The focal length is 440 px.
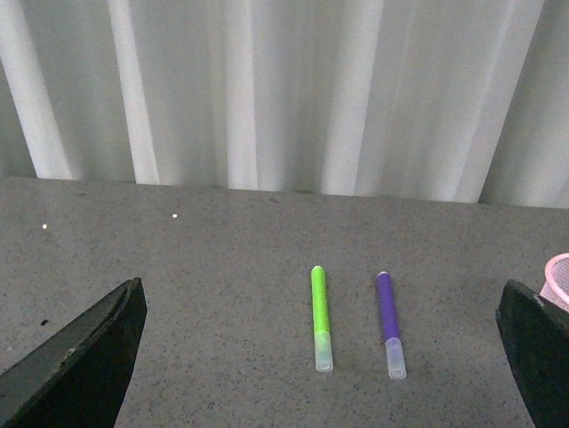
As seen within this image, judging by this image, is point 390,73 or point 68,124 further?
point 68,124

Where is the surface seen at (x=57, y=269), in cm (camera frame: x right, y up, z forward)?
(-26.2, -6.3, 50.1)

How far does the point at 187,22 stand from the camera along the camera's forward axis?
22.71 inches

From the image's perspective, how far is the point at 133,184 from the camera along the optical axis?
668 mm

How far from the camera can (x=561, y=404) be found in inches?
3.18

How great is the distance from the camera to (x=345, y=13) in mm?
540

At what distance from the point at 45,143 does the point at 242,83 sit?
0.308 metres

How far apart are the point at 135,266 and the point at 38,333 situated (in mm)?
123

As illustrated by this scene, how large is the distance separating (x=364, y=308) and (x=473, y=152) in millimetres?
305

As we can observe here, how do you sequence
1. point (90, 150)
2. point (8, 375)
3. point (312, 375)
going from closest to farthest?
point (8, 375), point (312, 375), point (90, 150)

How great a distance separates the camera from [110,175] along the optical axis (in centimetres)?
71.2

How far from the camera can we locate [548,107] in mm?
611

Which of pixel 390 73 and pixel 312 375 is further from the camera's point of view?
pixel 390 73

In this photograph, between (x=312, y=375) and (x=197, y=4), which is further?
(x=197, y=4)

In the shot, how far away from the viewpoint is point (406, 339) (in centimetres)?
44.2

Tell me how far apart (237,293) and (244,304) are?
0.062 ft

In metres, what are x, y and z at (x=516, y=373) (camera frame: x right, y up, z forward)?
(0.049, -0.034, 0.093)

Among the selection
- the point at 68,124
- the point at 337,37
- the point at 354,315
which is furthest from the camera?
the point at 68,124

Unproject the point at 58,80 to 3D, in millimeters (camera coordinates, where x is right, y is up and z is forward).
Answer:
(-312, 184, 594)

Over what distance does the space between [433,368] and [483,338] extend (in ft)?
0.242

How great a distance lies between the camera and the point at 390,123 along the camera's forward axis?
634mm

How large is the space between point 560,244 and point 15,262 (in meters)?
0.693

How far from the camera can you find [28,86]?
22.79 inches
